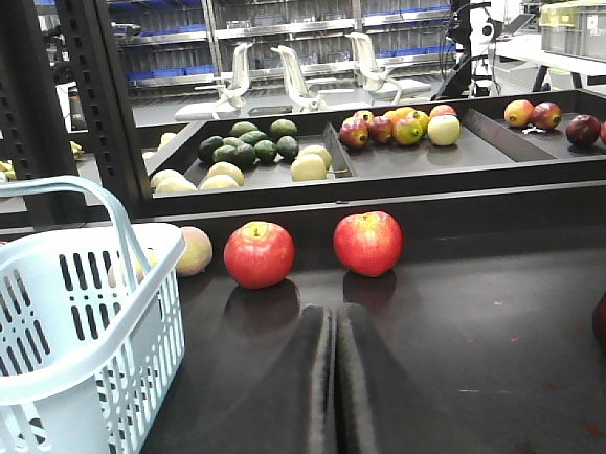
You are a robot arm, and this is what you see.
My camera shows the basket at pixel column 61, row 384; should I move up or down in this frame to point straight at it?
down
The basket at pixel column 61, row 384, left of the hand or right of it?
left
